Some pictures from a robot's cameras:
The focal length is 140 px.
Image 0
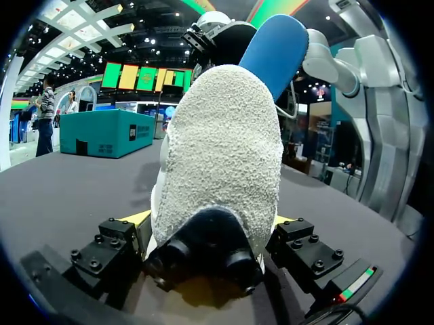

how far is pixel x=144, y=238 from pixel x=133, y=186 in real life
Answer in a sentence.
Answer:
They're about 6.0 inches apart.
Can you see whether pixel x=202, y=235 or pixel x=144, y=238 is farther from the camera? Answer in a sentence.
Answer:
It's pixel x=144, y=238.
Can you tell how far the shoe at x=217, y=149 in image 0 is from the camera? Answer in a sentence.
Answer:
It's roughly 2.3 inches from the lens.
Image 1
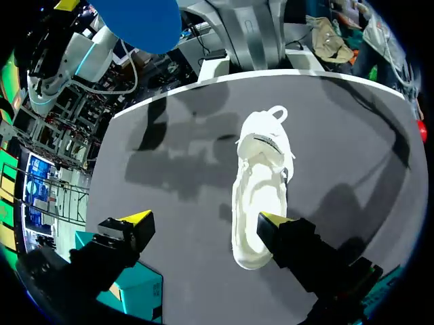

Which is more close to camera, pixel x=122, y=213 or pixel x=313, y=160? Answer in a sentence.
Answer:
Pixel x=313, y=160 is closer to the camera.
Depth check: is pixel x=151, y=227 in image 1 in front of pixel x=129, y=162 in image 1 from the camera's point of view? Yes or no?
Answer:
Yes
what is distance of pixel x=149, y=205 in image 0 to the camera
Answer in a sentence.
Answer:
The depth is 6.5 inches.
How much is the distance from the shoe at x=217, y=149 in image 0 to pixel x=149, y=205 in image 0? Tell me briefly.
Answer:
Estimated: 5.7 inches.
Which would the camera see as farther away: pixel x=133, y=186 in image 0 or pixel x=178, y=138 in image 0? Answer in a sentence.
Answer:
Pixel x=133, y=186 in image 0 sits farther back.
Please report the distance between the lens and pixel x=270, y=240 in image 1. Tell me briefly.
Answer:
About 3.0 inches from the camera.
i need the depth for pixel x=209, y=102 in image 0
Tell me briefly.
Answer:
2.5 inches.
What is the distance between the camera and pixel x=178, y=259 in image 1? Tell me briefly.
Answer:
Around 11.3 inches.
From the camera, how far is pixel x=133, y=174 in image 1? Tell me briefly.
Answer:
Estimated at 17.3 inches.
